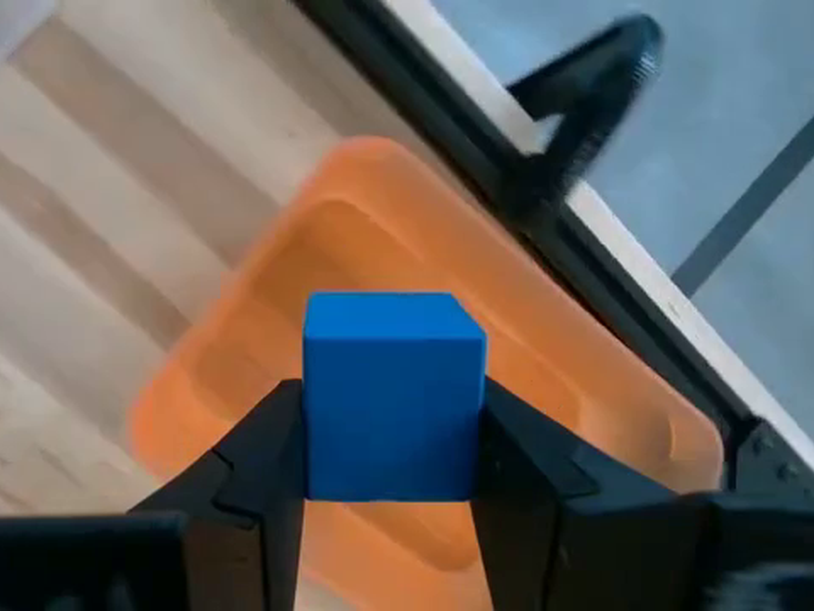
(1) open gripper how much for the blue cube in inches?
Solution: approx. 1.1 inches
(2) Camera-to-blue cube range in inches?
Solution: approx. 3.5 inches
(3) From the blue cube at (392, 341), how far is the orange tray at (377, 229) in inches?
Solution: approx. 6.3 inches
